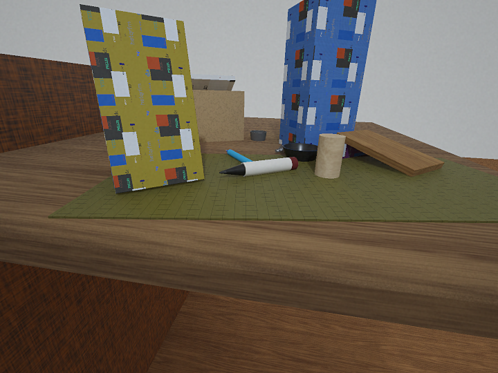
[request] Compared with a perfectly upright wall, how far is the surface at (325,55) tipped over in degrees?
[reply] ~0 deg.
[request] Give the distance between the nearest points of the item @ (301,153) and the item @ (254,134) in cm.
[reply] ~12.8 cm.
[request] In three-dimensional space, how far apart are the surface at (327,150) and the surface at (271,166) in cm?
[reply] ~7.1 cm.
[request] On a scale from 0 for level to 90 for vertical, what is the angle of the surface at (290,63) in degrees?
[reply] ~90 deg.
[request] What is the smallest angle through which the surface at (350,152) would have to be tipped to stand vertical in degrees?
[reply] ~0 deg.
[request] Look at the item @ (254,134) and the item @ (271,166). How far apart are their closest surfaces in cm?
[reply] ~20.8 cm.
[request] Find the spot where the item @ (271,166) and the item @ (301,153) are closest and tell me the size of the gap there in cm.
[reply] ~3.3 cm.
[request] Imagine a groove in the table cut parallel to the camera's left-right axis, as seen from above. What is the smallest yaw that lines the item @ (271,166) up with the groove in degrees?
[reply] ~27 deg.
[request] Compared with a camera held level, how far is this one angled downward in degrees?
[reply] ~21 deg.
